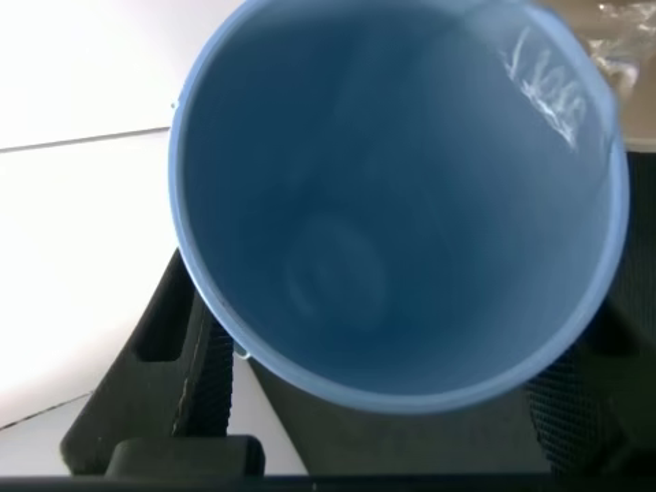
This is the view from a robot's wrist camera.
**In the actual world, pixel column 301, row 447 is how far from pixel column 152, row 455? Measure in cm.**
about 59.2cm

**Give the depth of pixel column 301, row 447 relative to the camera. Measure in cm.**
about 60.0cm

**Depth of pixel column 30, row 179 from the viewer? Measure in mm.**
about 403mm

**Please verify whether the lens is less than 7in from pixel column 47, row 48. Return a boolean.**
false

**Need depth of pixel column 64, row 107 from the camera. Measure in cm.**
about 37.0cm

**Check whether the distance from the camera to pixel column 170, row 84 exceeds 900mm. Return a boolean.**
false

